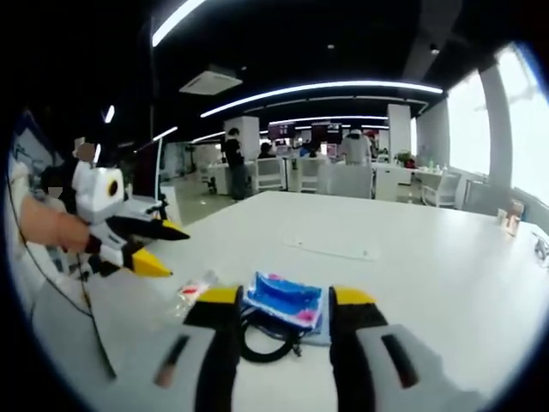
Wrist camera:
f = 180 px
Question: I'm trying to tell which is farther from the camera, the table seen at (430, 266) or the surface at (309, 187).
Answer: The surface at (309, 187).

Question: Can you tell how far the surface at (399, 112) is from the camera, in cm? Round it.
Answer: Around 387 cm.

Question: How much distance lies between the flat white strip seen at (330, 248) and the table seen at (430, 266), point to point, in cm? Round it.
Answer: Around 31 cm.

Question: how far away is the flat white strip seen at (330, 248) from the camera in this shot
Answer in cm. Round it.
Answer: Around 51 cm.

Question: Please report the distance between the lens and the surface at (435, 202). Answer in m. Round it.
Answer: Around 1.80 m.

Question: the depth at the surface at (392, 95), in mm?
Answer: Around 3482 mm.

